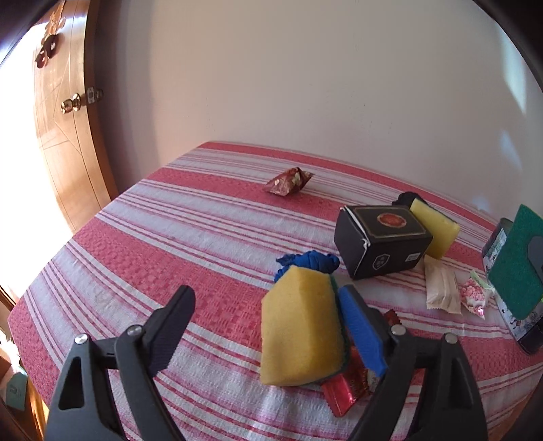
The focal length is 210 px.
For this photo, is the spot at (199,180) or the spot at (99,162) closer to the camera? spot at (199,180)
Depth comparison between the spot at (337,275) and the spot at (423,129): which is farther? spot at (423,129)
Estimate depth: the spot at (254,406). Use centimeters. 9.6
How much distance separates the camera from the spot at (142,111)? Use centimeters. 43.0
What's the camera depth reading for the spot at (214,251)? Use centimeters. 19.4
